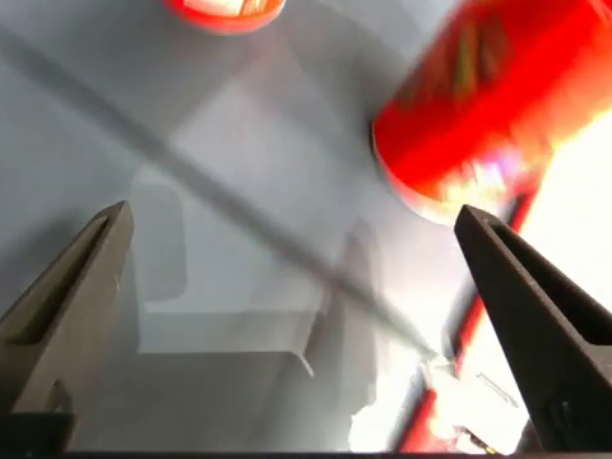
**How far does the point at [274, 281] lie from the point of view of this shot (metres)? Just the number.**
0.165

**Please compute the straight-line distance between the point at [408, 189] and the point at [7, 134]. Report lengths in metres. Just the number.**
0.169

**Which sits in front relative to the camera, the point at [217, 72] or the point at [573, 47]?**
point at [573, 47]

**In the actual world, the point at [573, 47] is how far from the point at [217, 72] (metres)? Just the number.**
0.141

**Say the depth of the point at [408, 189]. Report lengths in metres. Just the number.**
0.185

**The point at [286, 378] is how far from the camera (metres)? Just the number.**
0.152

